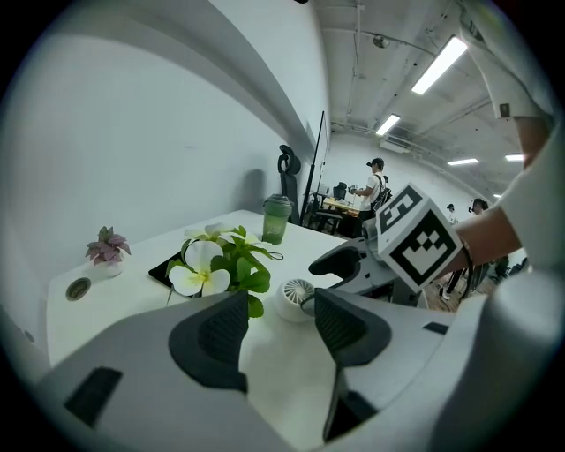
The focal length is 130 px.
Estimate how far from the lens the fan at x=296, y=298 is.
Answer:
Somewhere near 0.188 m.
need distance the fan at x=296, y=298 to pixel x=388, y=240
Answer:
Close to 0.154 m.
Estimate, in the real 3D scene, the distance from pixel x=352, y=312 to pixel x=330, y=332.
Answer:
About 0.028 m, straight-line.
Any idea how far pixel x=228, y=157 is from pixel x=172, y=131?
Answer:
roughly 0.303 m
What's the 3D distance pixel x=187, y=136 to pixel x=293, y=270?
Answer:
approx 0.576 m
Depth estimate for pixel x=228, y=157, please.
Answer:
Maybe 0.600 m.
